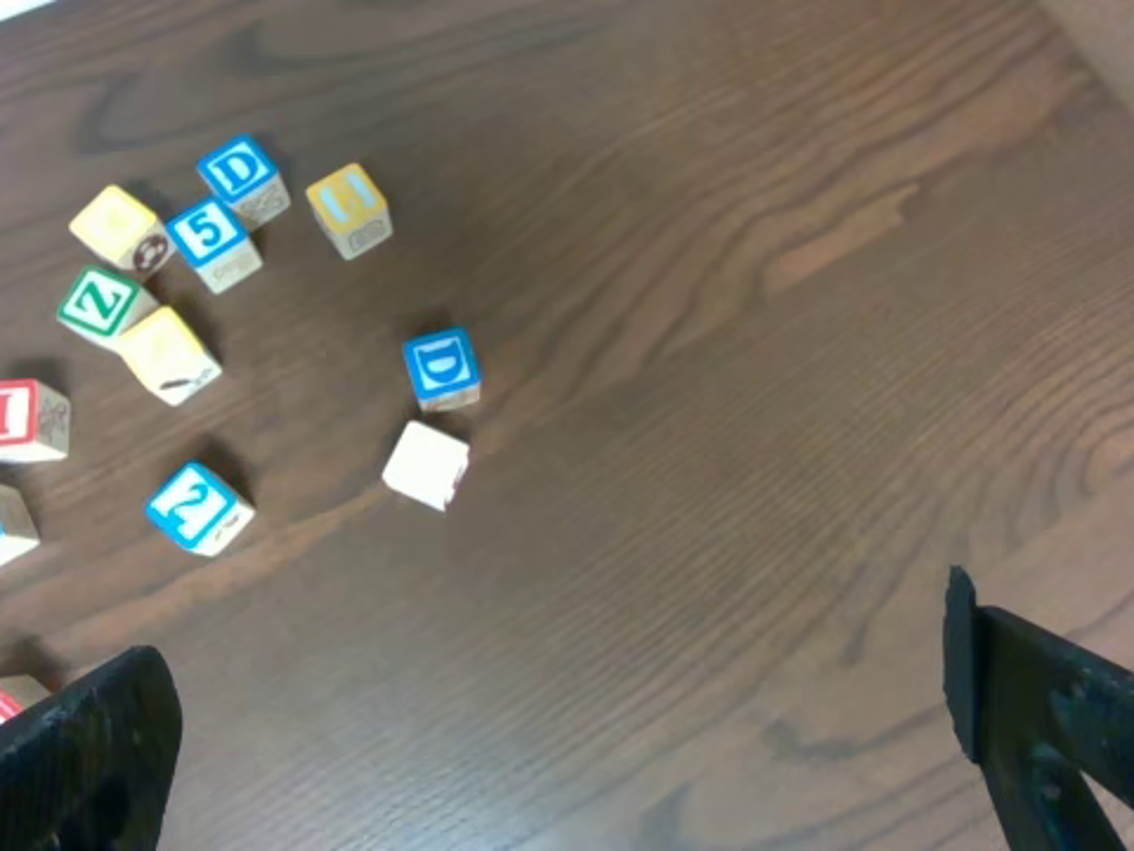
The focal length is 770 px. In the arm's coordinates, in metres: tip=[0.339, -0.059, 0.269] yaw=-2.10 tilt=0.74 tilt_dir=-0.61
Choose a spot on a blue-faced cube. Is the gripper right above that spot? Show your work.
Blue-faced cube: at (199, 509)
Spot straight below the gripper: (500, 676)
Error right in the image ≈ -0.138 m
Error up in the image ≈ 0.070 m
Image right, in the arm's axes = (cos(yaw), sin(yaw)) = (cos(-2.10), sin(-2.10)) = (-0.505, -0.863)
Image up, in the arm's axes = (-sin(yaw), cos(yaw)) = (0.863, -0.505)
Move = error right × image right + error up × image up = -0.138 × (-0.505, -0.863) + 0.070 × (0.863, -0.505) = (0.130, 0.084) m
New position = tip + move = (0.339, -0.059) + (0.130, 0.084) = (0.469, 0.025) m
Length of the move = √(0.130² + 0.084²) = 0.155 m
Lined up (within 0.02 m)? 0.155 ≥ 0.02, so no
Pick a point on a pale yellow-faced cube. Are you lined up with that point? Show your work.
Pale yellow-faced cube: at (119, 228)
Spot straight below the gripper: (500, 676)
Error right in the image ≈ -0.196 m
Error up in the image ≈ 0.209 m
Image right, in the arm's axes = (cos(yaw), sin(yaw)) = (cos(-2.10), sin(-2.10)) = (-0.505, -0.863)
Image up, in the arm's axes = (-sin(yaw), cos(yaw)) = (0.863, -0.505)
Move = error right × image right + error up × image up = -0.196 × (-0.505, -0.863) + 0.209 × (0.863, -0.505) = (0.279, 0.064) m
New position = tip + move = (0.339, -0.059) + (0.279, 0.064) = (0.618, 0.005) m
Length of the move = √(0.279² + 0.064²) = 0.286 m
Lined up (within 0.02 m)? 0.286 ≥ 0.02, so no
